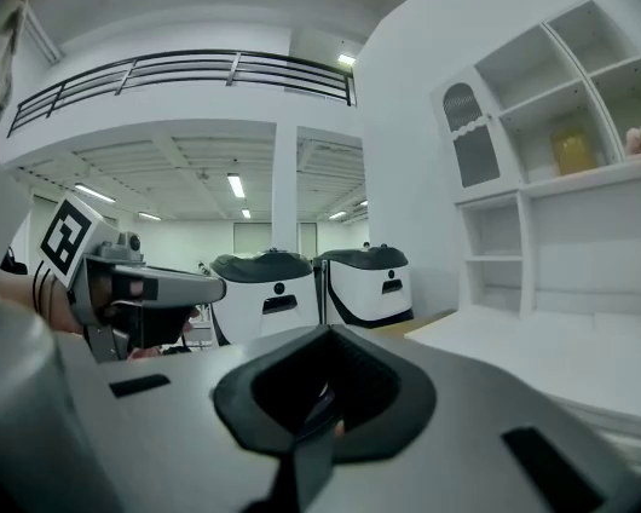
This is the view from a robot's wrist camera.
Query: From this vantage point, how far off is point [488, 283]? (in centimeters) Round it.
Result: 76cm
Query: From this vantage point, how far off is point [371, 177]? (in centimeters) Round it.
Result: 174cm
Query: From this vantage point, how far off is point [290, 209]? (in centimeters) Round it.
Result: 162cm
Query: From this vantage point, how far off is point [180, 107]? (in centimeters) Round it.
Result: 120cm
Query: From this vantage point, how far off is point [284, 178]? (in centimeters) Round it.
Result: 159cm
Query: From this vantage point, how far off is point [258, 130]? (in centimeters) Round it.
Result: 161cm
